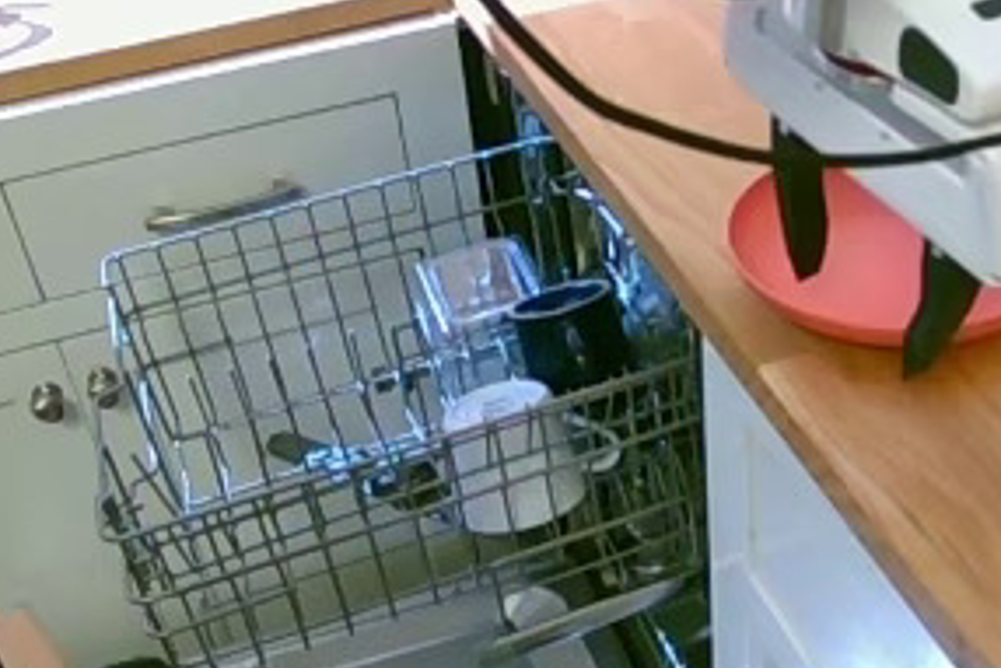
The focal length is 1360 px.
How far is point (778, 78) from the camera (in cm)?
62.7
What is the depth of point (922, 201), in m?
0.562
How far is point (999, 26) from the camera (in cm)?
49.6
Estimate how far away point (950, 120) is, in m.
0.510
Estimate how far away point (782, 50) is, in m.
0.615
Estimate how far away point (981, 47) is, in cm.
48.9
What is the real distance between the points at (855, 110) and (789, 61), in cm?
4.8
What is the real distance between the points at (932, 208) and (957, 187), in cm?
2.2
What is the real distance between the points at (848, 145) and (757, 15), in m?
0.077
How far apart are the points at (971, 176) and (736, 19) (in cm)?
16.2
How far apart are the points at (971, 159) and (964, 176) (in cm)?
1.0
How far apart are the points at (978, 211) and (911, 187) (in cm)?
4.1
